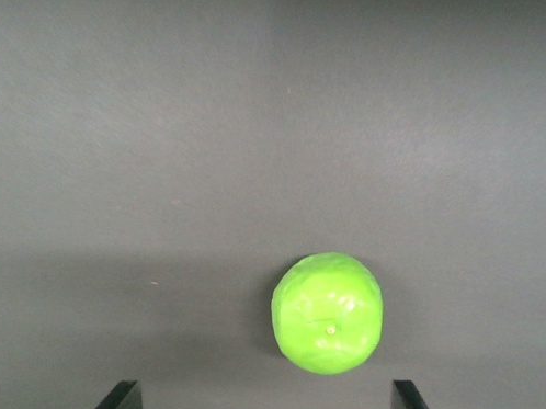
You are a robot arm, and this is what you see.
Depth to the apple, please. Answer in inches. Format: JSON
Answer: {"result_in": 9.5}
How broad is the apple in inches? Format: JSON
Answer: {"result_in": 2.6}
